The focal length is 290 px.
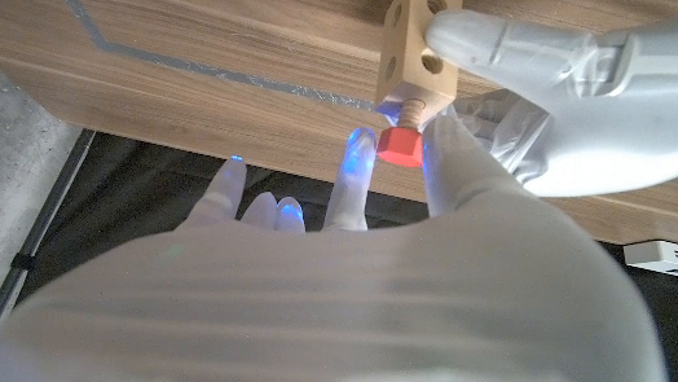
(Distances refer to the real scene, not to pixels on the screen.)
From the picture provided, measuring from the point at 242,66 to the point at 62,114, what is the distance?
0.44m

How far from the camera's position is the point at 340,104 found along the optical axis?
1.358 feet

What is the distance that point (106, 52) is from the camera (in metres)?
0.37

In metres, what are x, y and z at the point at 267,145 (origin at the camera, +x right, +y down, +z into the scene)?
(-0.138, -0.078, 0.539)

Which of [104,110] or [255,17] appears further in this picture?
[104,110]

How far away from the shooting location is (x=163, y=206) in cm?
56.4

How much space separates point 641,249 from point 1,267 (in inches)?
52.99

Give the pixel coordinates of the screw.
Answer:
[401,139]

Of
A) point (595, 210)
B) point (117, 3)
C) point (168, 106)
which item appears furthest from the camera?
point (595, 210)

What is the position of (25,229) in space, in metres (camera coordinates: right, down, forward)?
(-0.618, 0.070, 0.514)

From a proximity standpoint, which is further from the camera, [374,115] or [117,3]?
[374,115]

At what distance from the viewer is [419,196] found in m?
0.65

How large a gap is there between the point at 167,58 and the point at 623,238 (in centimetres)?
98.5

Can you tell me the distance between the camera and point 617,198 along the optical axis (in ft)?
1.83

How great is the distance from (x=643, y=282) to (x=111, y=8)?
1.12 meters

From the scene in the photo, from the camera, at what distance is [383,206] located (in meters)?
0.65

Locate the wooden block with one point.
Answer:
[418, 31]

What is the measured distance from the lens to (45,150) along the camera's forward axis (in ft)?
1.83

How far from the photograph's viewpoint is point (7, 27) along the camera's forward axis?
35.5cm
